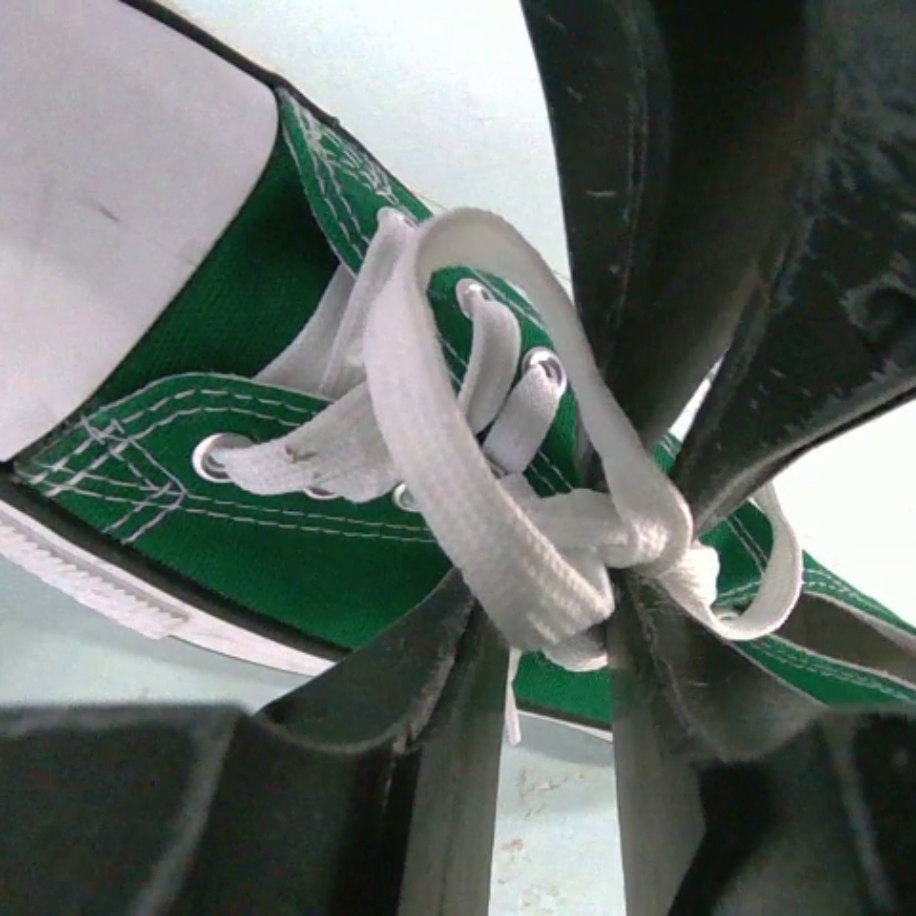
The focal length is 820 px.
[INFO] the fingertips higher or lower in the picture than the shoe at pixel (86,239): lower
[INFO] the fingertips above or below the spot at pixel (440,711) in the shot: above
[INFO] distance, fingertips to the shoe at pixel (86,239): 3 inches
